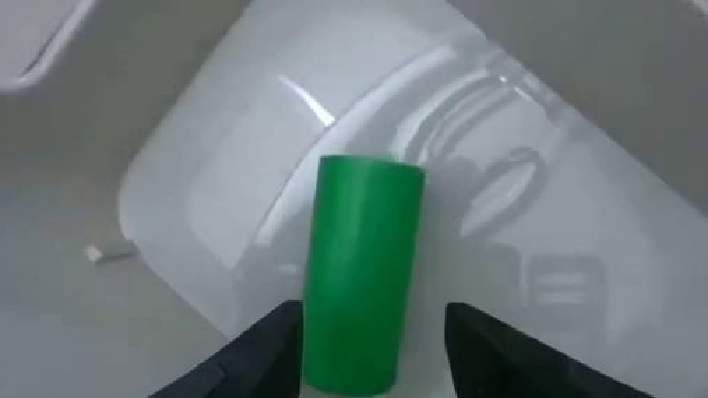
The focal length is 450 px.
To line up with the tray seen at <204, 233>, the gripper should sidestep left.
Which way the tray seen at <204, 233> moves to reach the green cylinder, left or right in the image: right.
